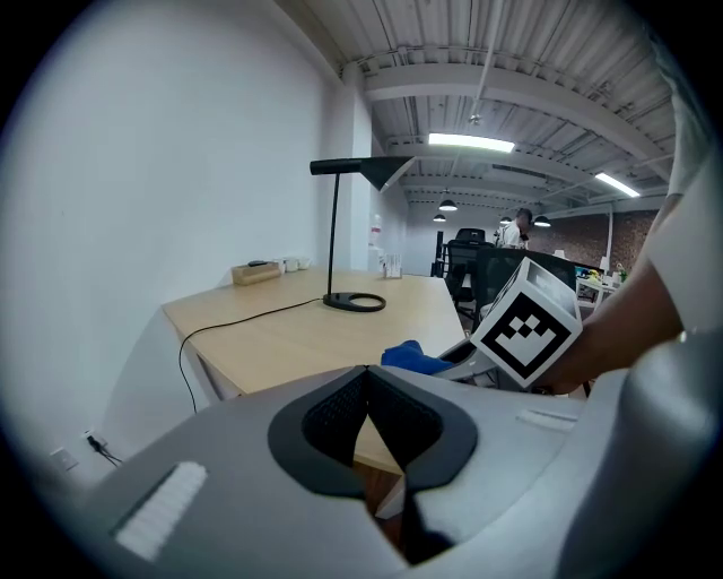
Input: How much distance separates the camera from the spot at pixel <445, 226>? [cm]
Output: 450.2
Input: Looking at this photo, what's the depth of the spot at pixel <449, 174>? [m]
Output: 3.877
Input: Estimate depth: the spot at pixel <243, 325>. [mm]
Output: 403
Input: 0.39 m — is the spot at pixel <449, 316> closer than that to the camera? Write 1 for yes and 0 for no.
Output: 0
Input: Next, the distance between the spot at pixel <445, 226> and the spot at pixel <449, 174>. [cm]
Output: 146.4
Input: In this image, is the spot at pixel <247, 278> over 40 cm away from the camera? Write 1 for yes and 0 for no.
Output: 1
